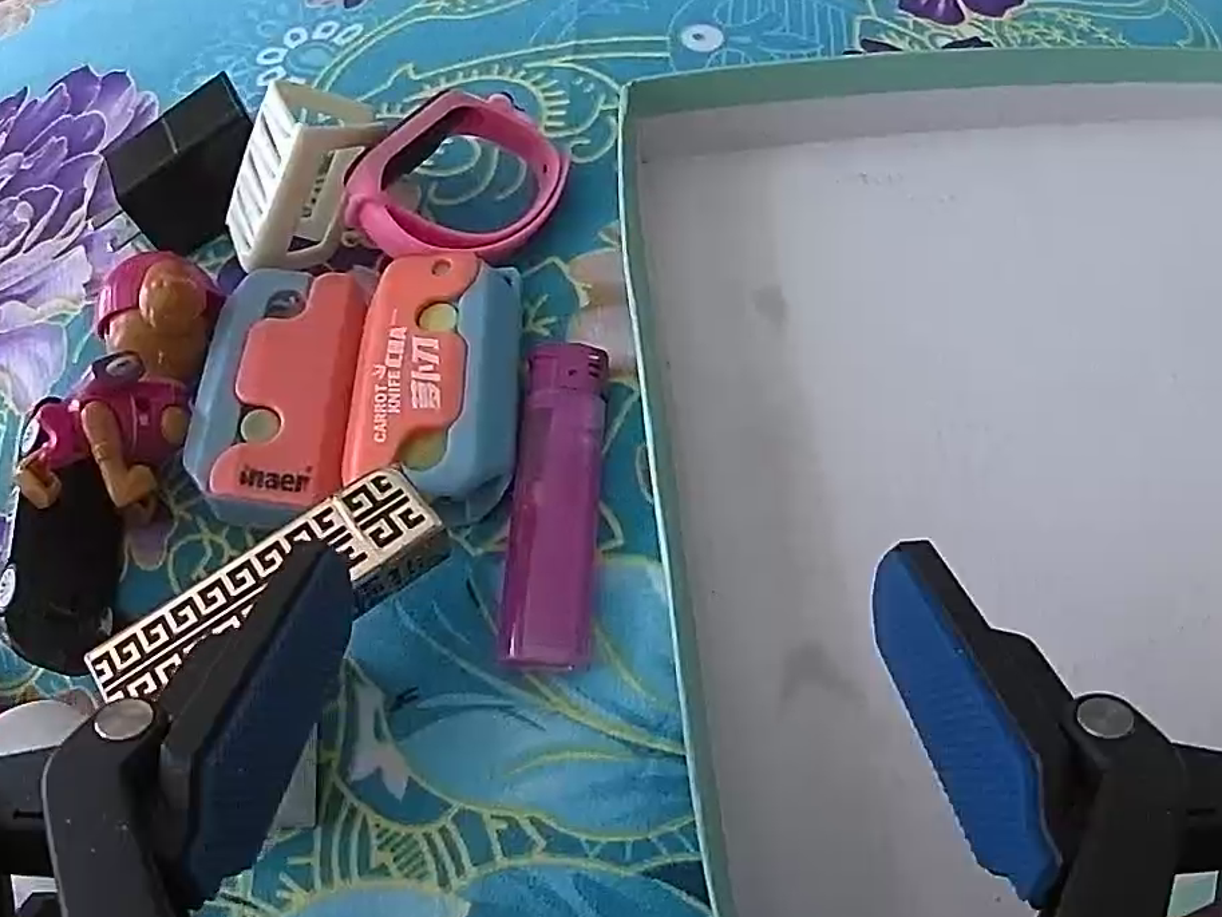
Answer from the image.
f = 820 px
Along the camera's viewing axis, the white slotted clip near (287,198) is 20.6 centimetres out.
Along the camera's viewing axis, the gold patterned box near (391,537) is 15.3 centimetres out.
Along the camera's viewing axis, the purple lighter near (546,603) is 17.0 centimetres out.
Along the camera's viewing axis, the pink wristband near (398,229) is 20.9 centimetres out.
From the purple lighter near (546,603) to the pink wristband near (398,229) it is 10.3 centimetres.
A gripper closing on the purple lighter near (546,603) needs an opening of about 1.9 centimetres.
